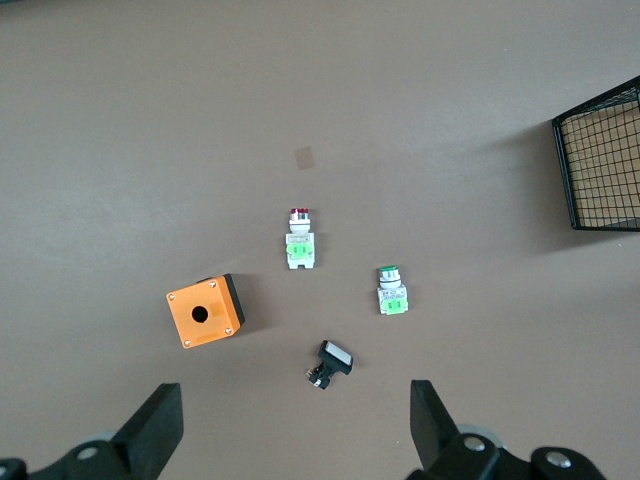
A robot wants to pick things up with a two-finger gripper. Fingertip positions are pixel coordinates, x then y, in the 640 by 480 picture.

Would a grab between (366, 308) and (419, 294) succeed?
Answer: Yes

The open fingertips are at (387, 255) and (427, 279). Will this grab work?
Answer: No

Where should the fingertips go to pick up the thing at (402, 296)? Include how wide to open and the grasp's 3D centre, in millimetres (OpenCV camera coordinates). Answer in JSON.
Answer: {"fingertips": [[369, 290], [410, 285]], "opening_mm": 58, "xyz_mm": [94, 61, 543]}

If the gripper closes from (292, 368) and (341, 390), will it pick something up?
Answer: Yes

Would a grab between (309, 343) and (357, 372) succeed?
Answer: Yes

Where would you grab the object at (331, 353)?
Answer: [[311, 350], [351, 374]]

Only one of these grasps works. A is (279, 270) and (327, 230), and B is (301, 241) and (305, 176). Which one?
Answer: A

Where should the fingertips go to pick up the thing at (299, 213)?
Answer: [[281, 238], [321, 238]]

